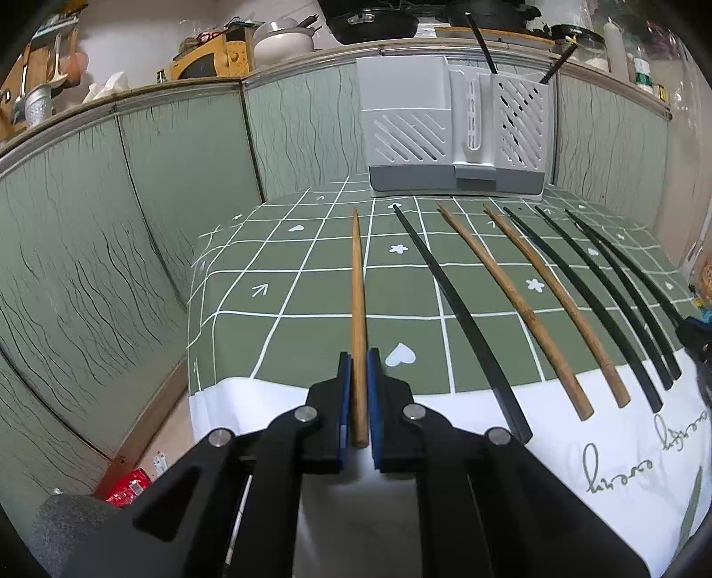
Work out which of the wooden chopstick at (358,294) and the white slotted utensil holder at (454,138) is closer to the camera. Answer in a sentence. In this photo, of the wooden chopstick at (358,294) and the white slotted utensil holder at (454,138), the one closer to the camera is the wooden chopstick.
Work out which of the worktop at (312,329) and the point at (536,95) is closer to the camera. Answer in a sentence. In this photo, of the worktop at (312,329) and the point at (536,95), the one closer to the camera is the worktop at (312,329).
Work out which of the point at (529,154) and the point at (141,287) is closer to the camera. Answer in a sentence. In this photo, of the point at (529,154) and the point at (141,287), the one closer to the camera is the point at (529,154).
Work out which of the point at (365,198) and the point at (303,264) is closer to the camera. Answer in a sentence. In this photo, of the point at (365,198) and the point at (303,264), the one closer to the camera is the point at (303,264).
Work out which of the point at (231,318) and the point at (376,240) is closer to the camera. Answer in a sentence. In this photo, of the point at (231,318) and the point at (376,240), the one closer to the camera is the point at (231,318).
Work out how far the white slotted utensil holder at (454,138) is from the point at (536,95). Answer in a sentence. Taking depth into account, the white slotted utensil holder at (454,138) and the point at (536,95) are 13.1 centimetres apart.
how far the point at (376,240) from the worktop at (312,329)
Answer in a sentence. Between the point at (376,240) and the worktop at (312,329), the distance is 10.8 centimetres.
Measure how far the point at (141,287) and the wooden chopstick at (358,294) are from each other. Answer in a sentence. From the point at (141,287) to the wooden chopstick at (358,294) it is 58.5 centimetres.
